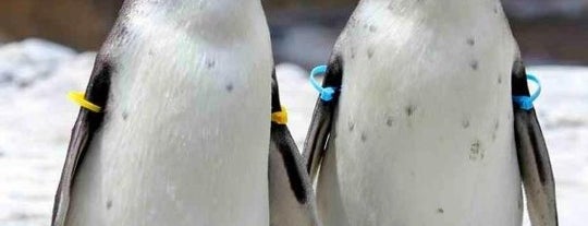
What's the distance from my viewpoint to the blue flipper tag located at column 530, row 98? Round it.
175 cm
How far into the scene is the spot at pixel column 482, row 87, counting from the camera? Round it.
166 cm
i need the depth for the spot at pixel column 518, row 176
Round it.
175 cm
What is the distance between the spot at pixel column 482, row 87 and the blue flipper tag located at column 530, row 98, measured point to point? Round it.
11 cm
